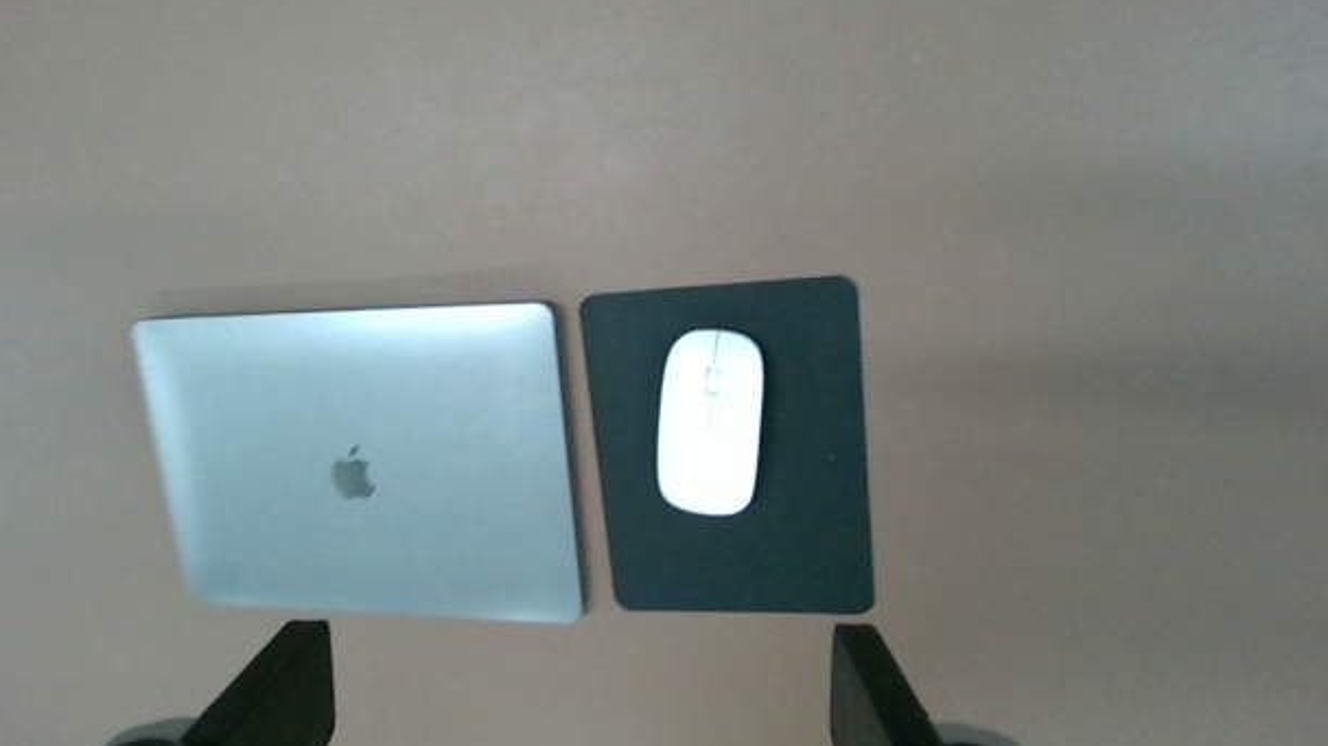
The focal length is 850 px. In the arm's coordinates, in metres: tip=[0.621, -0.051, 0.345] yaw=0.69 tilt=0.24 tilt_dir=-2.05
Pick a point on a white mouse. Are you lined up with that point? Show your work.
White mouse: at (712, 377)
Going straight down, the gripper lands at: (747, 350)
Gap right in the picture ≈ -0.021 m
Gap up in the picture ≈ -0.015 m
Picture right, in the arm's axes = (cos(yaw), sin(yaw)) = (cos(0.69), sin(0.69)) = (0.771, 0.637)
Picture up, in the arm's axes = (-sin(yaw), cos(yaw)) = (-0.637, 0.771)
Move = gap right · picture right + gap up · picture up = -0.021 · (0.771, 0.637) + (-0.015) · (-0.637, 0.771) = (-0.007, -0.025) m
Target = tip + move = (0.621, -0.051) + (-0.007, -0.025) = (0.614, -0.076) m
Distance to move = √((-0.007)² + (-0.025)²) = 0.026 m
Lined up (within 0.02 m)? 0.026 ≥ 0.02, so no
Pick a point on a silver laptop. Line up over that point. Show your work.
Silver laptop: at (368, 460)
Going straight down, the gripper lands at: (747, 350)
Gap right in the picture ≈ -0.248 m
Gap up in the picture ≈ -0.079 m
Picture right, in the arm's axes = (cos(yaw), sin(yaw)) = (cos(0.69), sin(0.69)) = (0.771, 0.637)
Picture up, in the arm's axes = (-sin(yaw), cos(yaw)) = (-0.637, 0.771)
Move = gap right · picture right + gap up · picture up = -0.248 · (0.771, 0.637) + (-0.079) · (-0.637, 0.771) = (-0.141, -0.219) m
Target = tip + move = (0.621, -0.051) + (-0.141, -0.219) = (0.480, -0.270) m
Distance to move = √((-0.141)² + (-0.219)²) = 0.260 m
Lined up already (within 0.02 m)? 0.260 ≥ 0.02, so no
